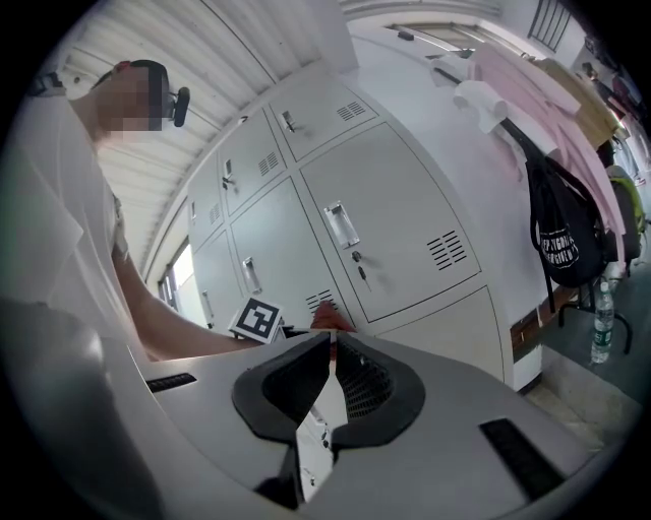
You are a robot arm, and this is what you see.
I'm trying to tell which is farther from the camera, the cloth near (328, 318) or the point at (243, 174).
The point at (243, 174).

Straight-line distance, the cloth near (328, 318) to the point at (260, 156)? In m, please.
0.531 metres.

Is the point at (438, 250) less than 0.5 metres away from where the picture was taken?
Yes.

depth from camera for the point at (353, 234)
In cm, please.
32.2 centimetres.

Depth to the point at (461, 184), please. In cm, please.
48.2 centimetres.

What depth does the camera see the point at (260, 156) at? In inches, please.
17.1 inches.

